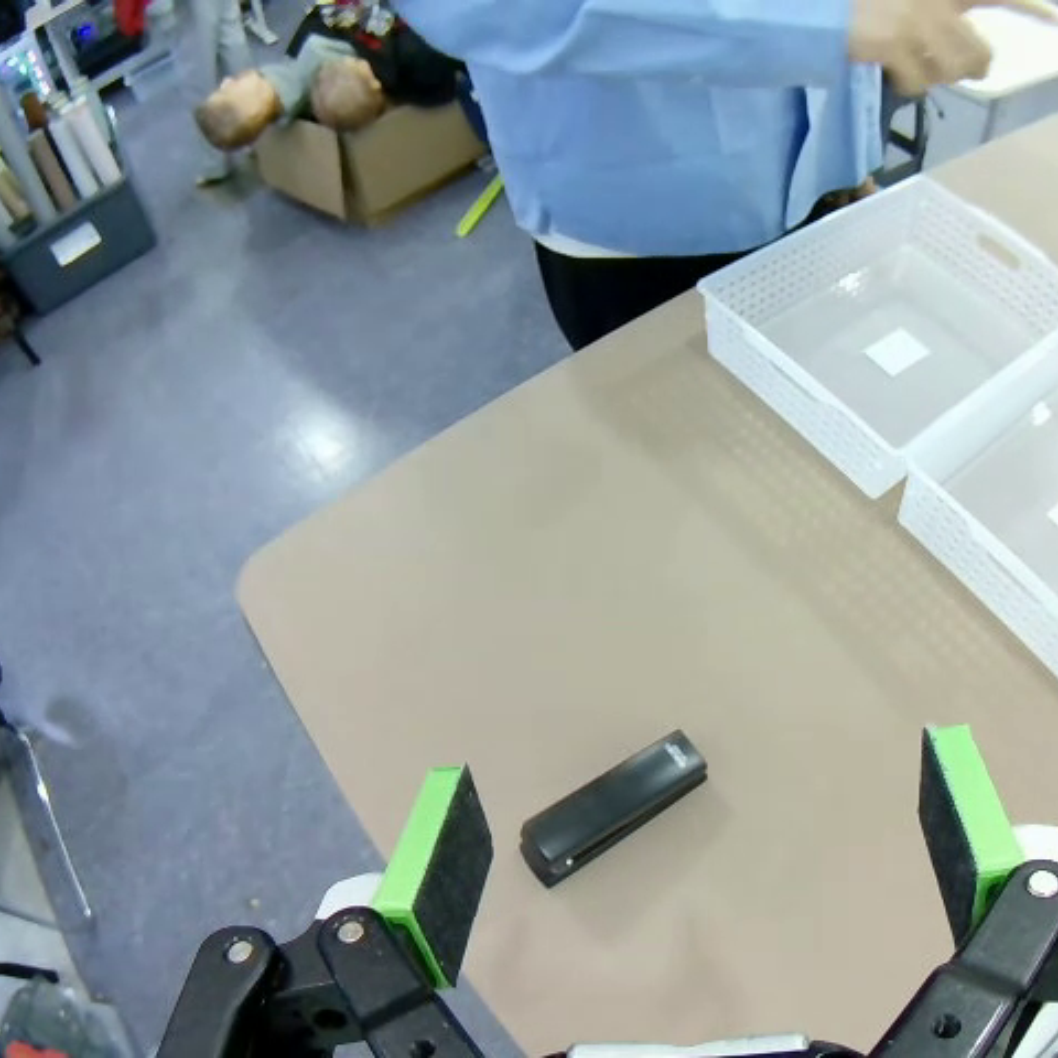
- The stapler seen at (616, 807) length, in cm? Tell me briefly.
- 11.5 centimeters.
